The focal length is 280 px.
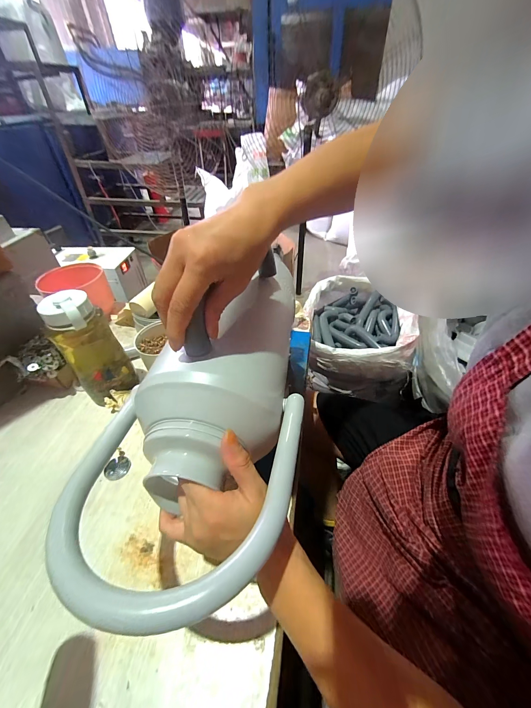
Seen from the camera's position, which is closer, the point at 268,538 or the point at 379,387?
the point at 268,538

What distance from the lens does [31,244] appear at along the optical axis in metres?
1.032

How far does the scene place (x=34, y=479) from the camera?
434mm

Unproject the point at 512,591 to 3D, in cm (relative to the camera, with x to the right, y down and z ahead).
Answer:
(17.9, 17.2, 20.0)

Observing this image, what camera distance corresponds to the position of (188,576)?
0.334 m

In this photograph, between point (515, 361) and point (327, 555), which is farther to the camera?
point (327, 555)

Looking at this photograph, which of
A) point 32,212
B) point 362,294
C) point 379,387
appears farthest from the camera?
point 32,212

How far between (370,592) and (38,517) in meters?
0.500

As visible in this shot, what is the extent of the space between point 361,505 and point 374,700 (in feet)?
1.038

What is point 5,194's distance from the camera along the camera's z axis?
73.10 inches

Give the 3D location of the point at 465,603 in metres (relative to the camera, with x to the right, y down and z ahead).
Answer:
(0.235, 0.293, 0.324)

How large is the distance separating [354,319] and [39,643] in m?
0.893

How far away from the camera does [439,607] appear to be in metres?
0.322

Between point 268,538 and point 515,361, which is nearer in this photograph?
point 268,538

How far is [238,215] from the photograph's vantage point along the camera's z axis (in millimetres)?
230

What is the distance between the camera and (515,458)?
202 mm

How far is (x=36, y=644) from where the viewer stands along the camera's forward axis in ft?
0.968

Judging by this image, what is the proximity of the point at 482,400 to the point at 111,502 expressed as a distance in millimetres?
482

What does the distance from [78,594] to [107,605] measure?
0.81 inches

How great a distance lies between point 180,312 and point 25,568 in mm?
403

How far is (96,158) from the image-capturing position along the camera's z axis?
2.120m

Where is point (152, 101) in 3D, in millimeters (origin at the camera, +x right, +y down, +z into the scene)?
(-503, -1127, 1231)

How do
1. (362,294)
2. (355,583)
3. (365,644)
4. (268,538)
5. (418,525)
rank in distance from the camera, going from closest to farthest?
(268,538) < (365,644) < (418,525) < (355,583) < (362,294)
